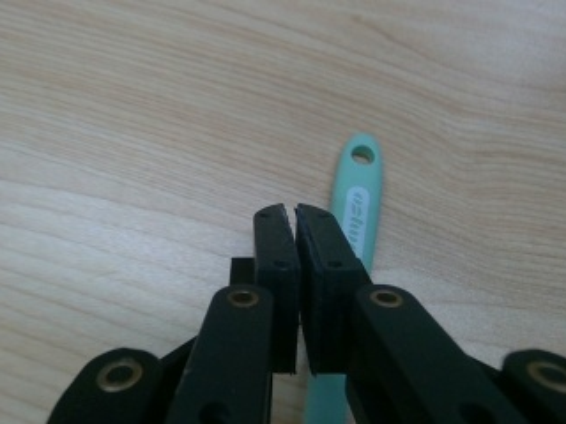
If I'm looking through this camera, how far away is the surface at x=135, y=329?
About 11.2 cm.

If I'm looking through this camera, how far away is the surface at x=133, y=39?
About 14.8 cm.

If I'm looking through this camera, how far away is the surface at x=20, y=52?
About 14.4 cm.

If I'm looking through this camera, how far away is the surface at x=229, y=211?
About 12.6 cm.

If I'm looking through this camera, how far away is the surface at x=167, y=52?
About 14.7 cm.

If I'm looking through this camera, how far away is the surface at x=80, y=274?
About 11.6 cm.

